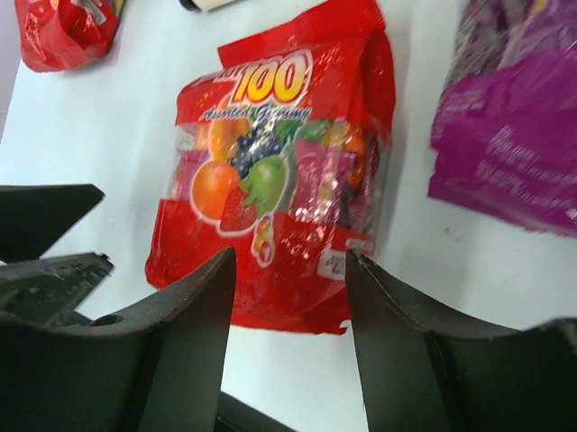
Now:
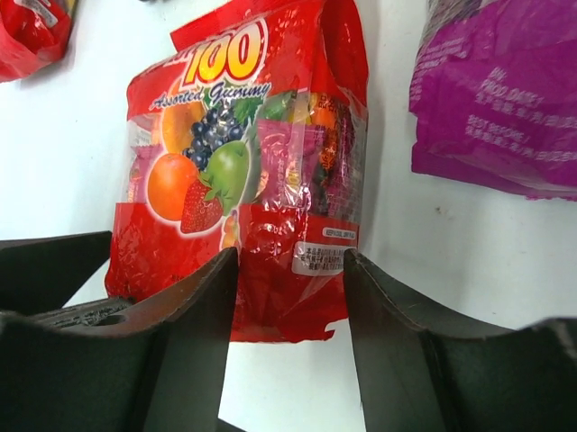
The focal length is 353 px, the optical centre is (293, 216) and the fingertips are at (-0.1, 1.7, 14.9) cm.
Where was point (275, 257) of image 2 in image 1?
[303, 260]
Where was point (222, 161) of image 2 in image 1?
[261, 172]
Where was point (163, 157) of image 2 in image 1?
[209, 163]
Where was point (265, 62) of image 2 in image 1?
[308, 90]
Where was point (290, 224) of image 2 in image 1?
[319, 234]
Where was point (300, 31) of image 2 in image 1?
[341, 67]
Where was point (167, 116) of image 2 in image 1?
[215, 128]
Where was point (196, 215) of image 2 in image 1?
[235, 217]
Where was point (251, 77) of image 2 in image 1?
[293, 102]
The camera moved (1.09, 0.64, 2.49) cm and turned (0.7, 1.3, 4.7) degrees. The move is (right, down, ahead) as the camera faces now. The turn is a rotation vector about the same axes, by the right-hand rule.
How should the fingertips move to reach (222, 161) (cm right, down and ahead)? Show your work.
Match in image 1: (261, 172)
Lens distortion: small
Without the rotation = (261, 172) rotated by (-0.7, -1.3, -4.7) degrees = (250, 179)
Shift in x = 250 - 222 = 28 px
Pixels from centre = 250 - 293 = -43 px
Depth = (focal length × move right - pixels from centre × move ahead) / shift = (353 × 1.09 - (-43) × 2.49) / 28 = (384.77 - (-107.07)) / 28 = 491.84 / 28 = 17.6 cm
Right of the camera = (x - centre x) × depth / focal length = (222 - 293) × 17.6 / 353 = -3.5 cm
Down from the camera = (y - centre y) × depth / focal length = (161 - 216) × 17.6 / 353 = -2.7 cm
From the fingertips = (right, down, depth) - fingertips = (-3.5, -2.7, 17.6) - (-0.1, 1.7, 14.9) = (-3.4, -4.4, 2.7) cm
Would the fingertips close on that exact spot? no
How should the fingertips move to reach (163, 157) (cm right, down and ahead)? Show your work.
Match in image 1: (209, 163)
Lens distortion: small
Without the rotation = (209, 163) rotated by (-0.7, -1.3, -4.7) degrees = (197, 175)
Shift in x = 197 - 163 = 34 px
Pixels from centre = 197 - 293 = -96 px
Depth = (focal length × move right - pixels from centre × move ahead) / shift = (353 × 1.09 - (-96) × 2.49) / 34 = (384.77 - (-239.04)) / 34 = 623.81 / 34 = 18.3 cm
Right of the camera = (x - centre x) × depth / focal length = (163 - 293) × 18.3 / 353 = -6.7 cm
Down from the camera = (y - centre y) × depth / focal length = (157 - 216) × 18.3 / 353 = -3.1 cm
From the fingertips = (right, down, depth) - fingertips = (-6.7, -3.1, 18.3) - (-0.1, 1.7, 14.9) = (-6.6, -4.8, 3.4) cm
Would the fingertips close on that exact spot? no
